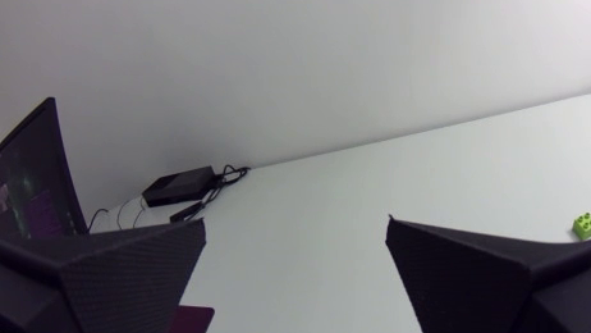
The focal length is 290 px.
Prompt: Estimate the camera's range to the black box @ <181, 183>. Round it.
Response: 83 cm.

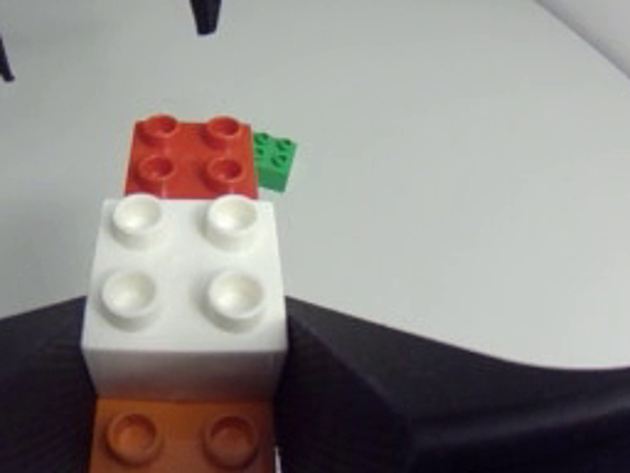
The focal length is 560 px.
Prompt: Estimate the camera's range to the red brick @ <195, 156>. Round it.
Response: 14 cm.

